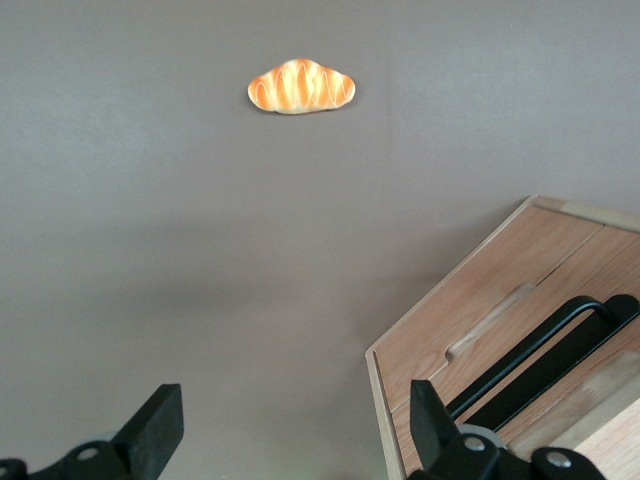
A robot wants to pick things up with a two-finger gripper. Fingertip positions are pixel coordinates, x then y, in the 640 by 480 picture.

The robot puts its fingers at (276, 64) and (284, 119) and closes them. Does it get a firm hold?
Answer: Yes

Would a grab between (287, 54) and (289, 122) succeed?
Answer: Yes

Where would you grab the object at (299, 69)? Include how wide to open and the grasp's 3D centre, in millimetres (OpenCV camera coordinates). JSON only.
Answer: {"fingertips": [[300, 53], [305, 122]], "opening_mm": 83, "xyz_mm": [-25, -202, 499]}

